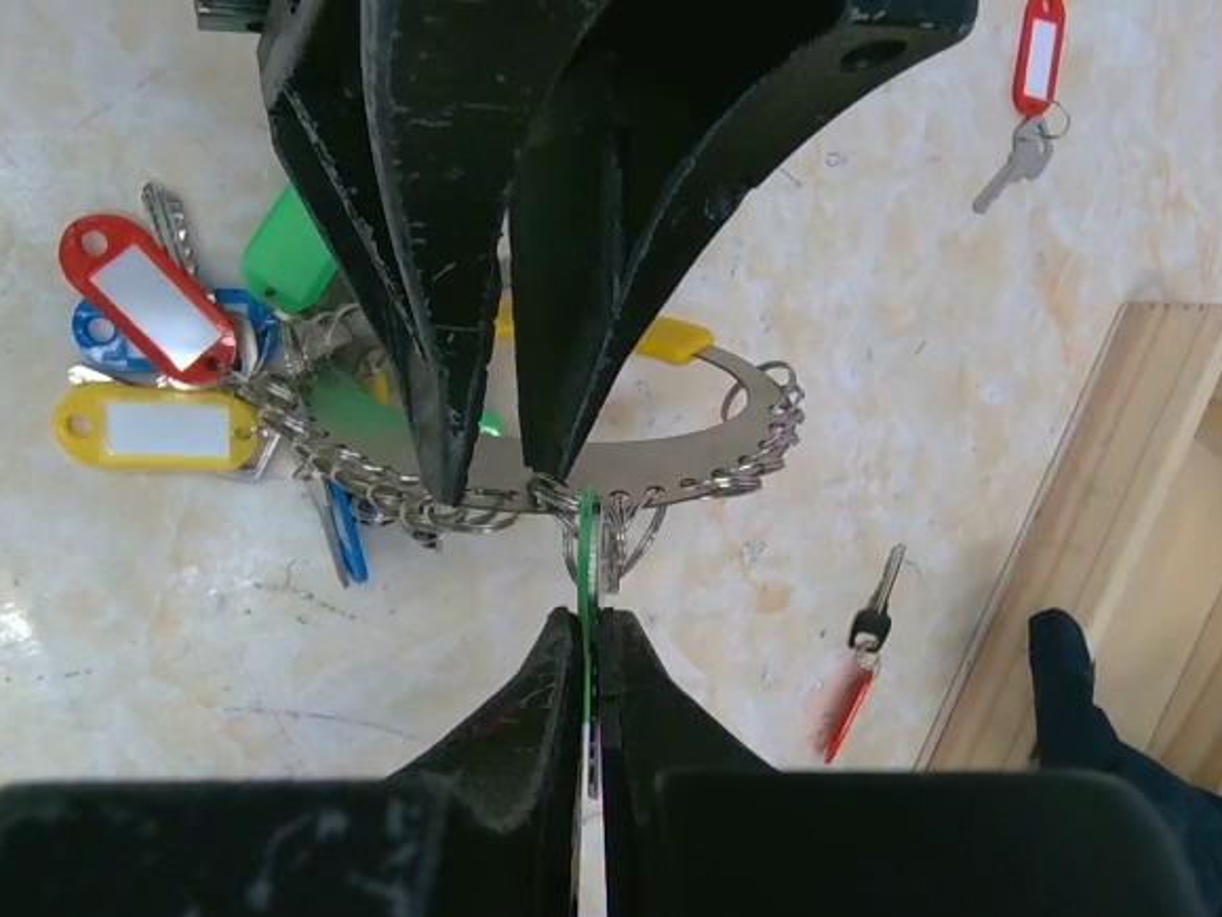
**Question:** Suppose the picture is drawn on a screen starting at its top row. Which shows up first, the red key near (112, 262) or the yellow-tagged key near (112, 426)?
**Answer:** the red key

**Question:** Someone behind the camera has a finger on the yellow grip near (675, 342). Should I tell them to slide it right or left to reach the green-tagged key near (287, 258)?
**Answer:** left

**Question:** Would pushing the green-tagged key near (287, 258) to the left, as seen from the camera, move it toward the yellow grip?
**Answer:** no

